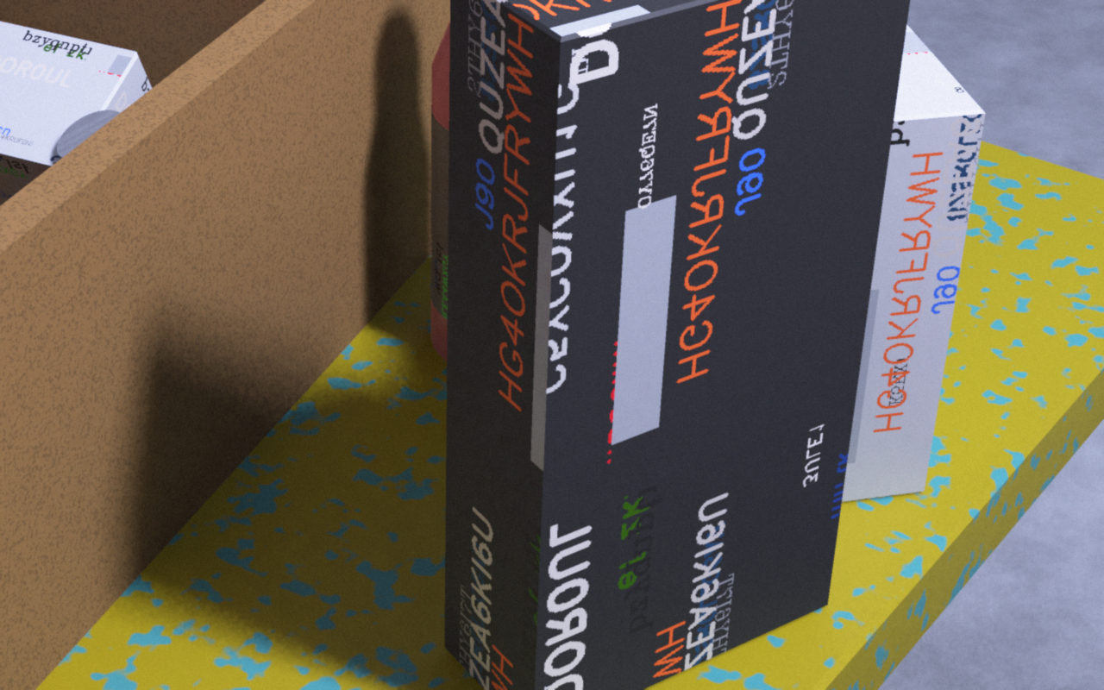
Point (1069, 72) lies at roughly two hundred twenty-nine centimetres from the camera.
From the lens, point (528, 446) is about forty-seven centimetres away.
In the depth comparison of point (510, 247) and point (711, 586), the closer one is point (510, 247).
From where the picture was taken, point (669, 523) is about fifty-one centimetres away.
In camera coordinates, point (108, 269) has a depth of fifty-one centimetres.
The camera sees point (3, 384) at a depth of forty-eight centimetres.
